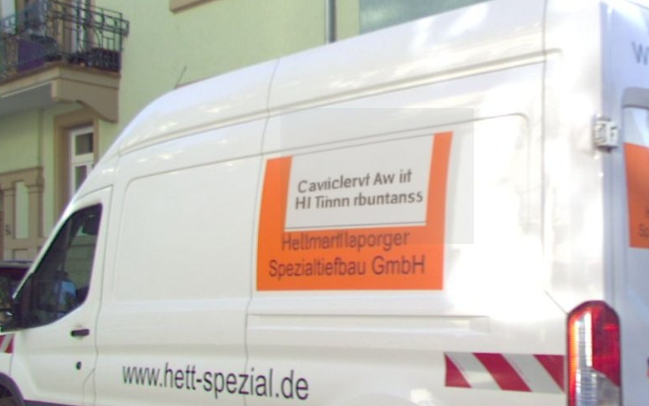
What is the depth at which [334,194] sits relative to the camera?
3.87 meters

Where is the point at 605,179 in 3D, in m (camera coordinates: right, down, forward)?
(1.02, -0.08, 2.90)

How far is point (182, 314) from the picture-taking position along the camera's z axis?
4587 millimetres

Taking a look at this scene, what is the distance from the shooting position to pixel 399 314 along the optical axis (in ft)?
11.4

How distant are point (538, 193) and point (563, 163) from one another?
150 millimetres

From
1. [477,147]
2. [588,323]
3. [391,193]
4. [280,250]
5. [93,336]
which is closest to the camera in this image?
[588,323]

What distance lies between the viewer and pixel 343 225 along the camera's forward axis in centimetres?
379

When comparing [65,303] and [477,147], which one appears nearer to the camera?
[477,147]

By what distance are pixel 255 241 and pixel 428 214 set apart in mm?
1087

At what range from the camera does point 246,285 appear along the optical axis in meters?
4.26

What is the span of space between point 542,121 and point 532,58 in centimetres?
26

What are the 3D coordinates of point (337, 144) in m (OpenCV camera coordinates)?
(0.07, -0.27, 3.93)

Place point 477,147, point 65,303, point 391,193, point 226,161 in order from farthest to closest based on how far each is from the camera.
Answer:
point 65,303 > point 226,161 > point 391,193 > point 477,147

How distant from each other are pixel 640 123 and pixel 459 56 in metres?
0.83

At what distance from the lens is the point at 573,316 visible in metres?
2.86

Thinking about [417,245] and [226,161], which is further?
[226,161]

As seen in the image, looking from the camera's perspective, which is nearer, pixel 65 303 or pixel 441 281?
pixel 441 281

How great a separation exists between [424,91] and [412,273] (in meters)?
0.77

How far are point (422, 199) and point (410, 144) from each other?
0.83ft

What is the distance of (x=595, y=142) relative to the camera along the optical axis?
2.93 meters

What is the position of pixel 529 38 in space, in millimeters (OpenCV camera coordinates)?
(810, -632, 3226)

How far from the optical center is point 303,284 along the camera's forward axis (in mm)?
3917

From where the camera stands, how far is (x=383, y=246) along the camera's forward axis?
140 inches
